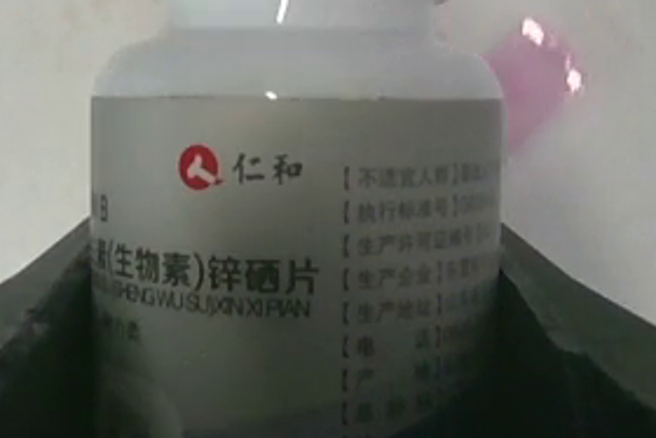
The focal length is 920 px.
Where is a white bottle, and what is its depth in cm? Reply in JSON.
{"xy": [294, 228], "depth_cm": 9.1}
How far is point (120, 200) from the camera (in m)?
0.10
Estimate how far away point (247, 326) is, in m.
0.09
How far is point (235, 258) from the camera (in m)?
0.09
